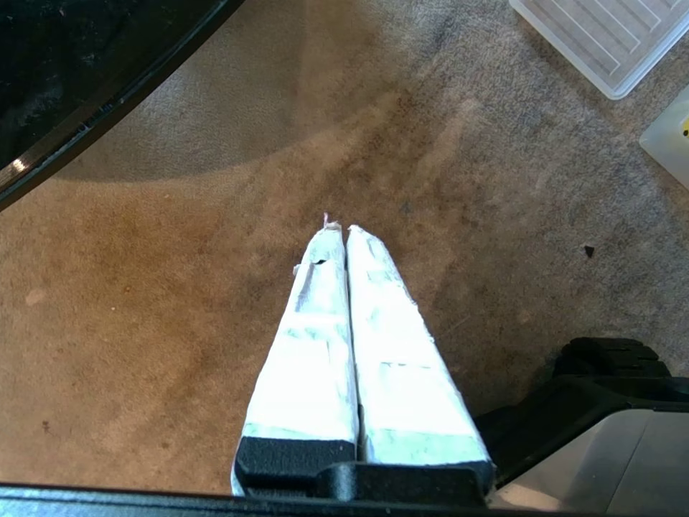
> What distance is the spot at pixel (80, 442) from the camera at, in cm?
About 58.8 cm
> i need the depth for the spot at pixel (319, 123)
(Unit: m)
About 0.577 m
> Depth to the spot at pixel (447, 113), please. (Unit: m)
About 0.587 m
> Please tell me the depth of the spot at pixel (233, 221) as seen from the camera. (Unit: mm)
About 577 mm
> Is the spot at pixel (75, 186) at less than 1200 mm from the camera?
Yes
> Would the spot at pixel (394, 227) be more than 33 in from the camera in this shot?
No
